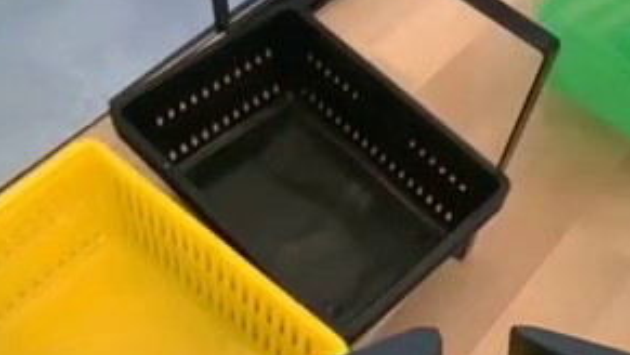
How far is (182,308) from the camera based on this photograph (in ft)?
1.149

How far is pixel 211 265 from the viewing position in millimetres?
323

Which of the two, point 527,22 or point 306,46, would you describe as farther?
point 306,46

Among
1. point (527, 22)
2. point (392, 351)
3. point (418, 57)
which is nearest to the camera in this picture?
point (392, 351)

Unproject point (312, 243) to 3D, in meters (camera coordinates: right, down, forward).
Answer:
(0.000, 0.036, 0.385)

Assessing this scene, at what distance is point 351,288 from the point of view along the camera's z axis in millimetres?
370

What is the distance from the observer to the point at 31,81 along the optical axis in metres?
1.543

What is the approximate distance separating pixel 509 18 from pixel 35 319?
9.93 inches

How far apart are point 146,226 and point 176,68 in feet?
0.275

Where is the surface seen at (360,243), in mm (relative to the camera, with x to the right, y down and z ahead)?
(26, 37, 389)

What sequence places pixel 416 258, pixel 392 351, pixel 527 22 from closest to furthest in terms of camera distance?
pixel 392 351, pixel 527 22, pixel 416 258

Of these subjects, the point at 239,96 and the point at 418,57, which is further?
the point at 418,57

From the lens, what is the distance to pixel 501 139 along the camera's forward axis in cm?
47.4

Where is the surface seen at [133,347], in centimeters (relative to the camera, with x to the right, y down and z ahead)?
(-8.4, 8.0, 33.7)

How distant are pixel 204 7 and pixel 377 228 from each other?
1.365 metres

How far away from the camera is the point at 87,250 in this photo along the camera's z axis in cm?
35.5

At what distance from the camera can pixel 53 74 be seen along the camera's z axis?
1.555 m

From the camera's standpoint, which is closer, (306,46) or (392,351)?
(392,351)

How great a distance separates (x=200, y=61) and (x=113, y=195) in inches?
3.32

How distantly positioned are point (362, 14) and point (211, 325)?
279mm

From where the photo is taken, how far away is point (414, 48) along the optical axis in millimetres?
514

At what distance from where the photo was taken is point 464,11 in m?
0.538

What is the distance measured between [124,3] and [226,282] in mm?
1463
